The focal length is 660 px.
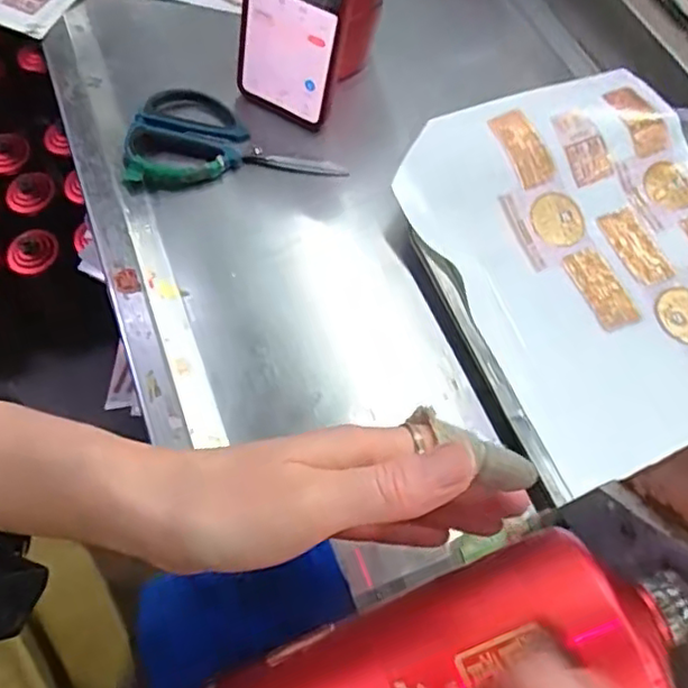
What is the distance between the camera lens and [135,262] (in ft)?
1.452

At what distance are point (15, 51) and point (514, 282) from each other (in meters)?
0.988

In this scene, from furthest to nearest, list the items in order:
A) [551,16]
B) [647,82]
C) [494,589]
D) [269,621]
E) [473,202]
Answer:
[551,16] > [647,82] > [473,202] > [269,621] > [494,589]

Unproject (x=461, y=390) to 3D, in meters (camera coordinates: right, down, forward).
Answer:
(0.074, 0.029, 0.427)

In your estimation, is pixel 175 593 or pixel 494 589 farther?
pixel 175 593

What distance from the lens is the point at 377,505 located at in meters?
0.233

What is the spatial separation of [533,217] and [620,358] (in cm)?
11.4

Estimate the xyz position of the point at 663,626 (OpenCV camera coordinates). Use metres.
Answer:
(0.123, 0.109, 0.271)

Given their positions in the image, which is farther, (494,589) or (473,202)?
(473,202)

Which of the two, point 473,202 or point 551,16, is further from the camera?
point 551,16

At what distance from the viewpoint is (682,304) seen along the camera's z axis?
1.520 feet

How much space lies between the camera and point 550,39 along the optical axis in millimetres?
567

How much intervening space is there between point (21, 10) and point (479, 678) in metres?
0.598

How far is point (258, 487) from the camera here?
232mm

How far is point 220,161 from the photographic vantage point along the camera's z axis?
1.568 feet

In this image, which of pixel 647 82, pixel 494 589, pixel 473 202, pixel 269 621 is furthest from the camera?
pixel 647 82

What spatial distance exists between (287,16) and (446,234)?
0.633ft

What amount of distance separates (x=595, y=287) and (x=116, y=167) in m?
0.353

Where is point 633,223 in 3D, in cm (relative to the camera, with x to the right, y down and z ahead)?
(20.9, -8.8, 48.9)

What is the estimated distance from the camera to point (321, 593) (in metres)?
0.329

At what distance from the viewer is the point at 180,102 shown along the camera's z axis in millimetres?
501

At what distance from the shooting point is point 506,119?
1.597ft

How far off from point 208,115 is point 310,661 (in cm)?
39.3
